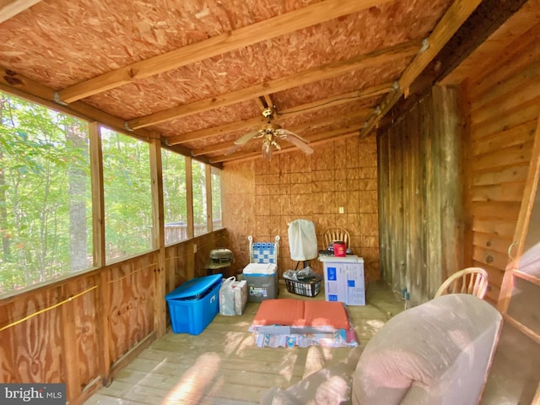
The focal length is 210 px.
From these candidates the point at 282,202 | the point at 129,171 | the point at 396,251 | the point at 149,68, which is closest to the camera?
the point at 149,68

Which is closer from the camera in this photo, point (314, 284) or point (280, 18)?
point (280, 18)

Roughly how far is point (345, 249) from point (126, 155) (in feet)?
11.1

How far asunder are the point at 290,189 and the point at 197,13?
11.5 feet

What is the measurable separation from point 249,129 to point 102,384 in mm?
3212

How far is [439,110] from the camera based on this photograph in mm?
2062

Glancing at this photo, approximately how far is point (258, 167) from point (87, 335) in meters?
3.63

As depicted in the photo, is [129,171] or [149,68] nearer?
[149,68]

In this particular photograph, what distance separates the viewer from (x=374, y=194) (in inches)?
164

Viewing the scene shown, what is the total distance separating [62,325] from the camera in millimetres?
1644

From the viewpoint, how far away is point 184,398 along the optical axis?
68.8 inches

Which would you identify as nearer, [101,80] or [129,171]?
[101,80]

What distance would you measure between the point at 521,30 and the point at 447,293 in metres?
1.94

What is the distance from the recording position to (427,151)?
7.66ft

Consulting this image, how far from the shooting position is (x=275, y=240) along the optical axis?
14.6ft

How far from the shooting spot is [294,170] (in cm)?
446

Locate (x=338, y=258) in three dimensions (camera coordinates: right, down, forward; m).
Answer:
(1.10, 0.89, 3.38)

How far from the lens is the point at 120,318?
2143 millimetres

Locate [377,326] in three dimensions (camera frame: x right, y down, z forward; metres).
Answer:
(1.34, 1.54, 2.65)

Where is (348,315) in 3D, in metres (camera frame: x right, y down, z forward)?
(1.08, 1.55, 2.90)

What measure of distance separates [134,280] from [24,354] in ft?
3.01

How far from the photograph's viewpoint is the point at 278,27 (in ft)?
4.11

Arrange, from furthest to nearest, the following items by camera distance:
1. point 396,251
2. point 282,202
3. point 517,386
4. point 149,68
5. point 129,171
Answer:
1. point 282,202
2. point 396,251
3. point 129,171
4. point 149,68
5. point 517,386
